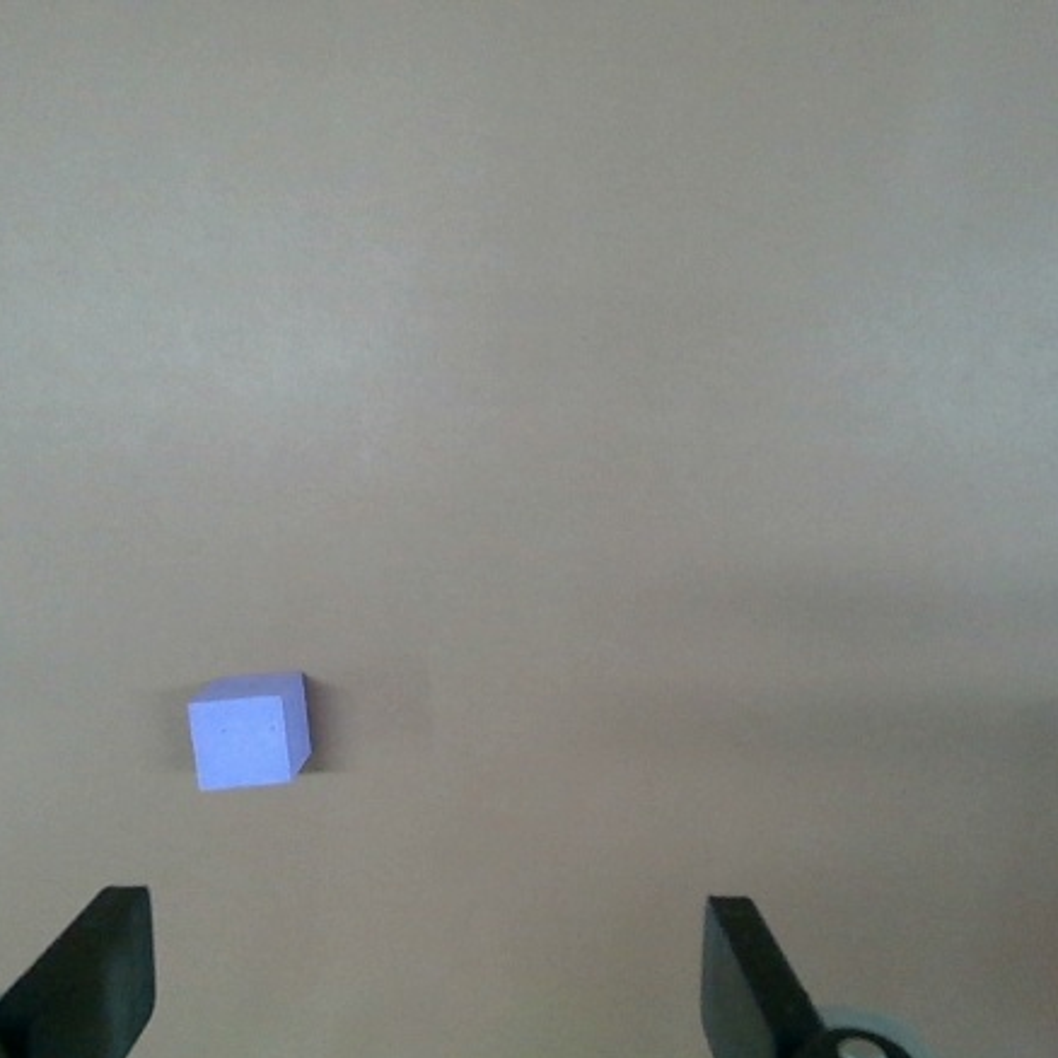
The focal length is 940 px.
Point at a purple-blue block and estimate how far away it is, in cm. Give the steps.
Pixel: (247, 718)
Endpoints: (191, 736), (309, 726)
Span in the image = √((309 - 191)² + (736 - 726)²) = 118 px
Physical span ≈ 7.6 cm
Distance from the camera = focal length × physical span / span in the image = 940 × 7.6 / 118 = 60.5 cm
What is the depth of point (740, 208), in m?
0.59
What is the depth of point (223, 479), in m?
0.63
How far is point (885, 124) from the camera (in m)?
0.58
